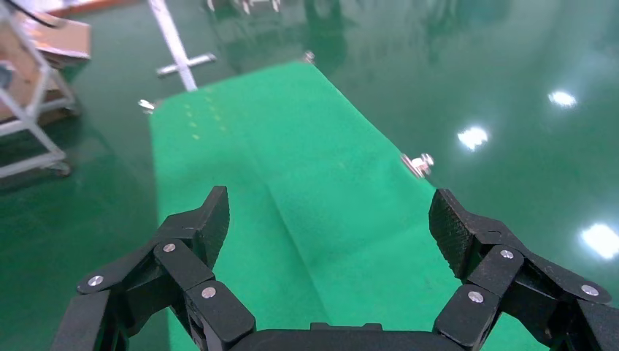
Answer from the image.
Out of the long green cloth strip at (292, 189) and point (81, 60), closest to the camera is the long green cloth strip at (292, 189).
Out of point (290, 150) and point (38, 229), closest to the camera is point (290, 150).
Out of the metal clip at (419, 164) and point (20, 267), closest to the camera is the metal clip at (419, 164).
